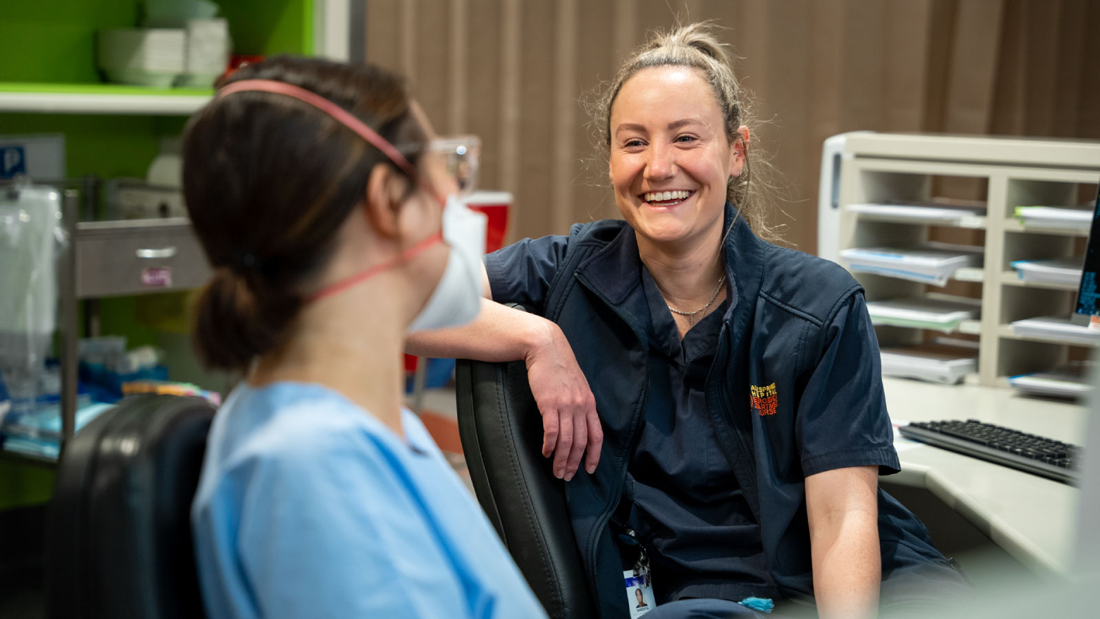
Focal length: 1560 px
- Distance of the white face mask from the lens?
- 1.34 m.
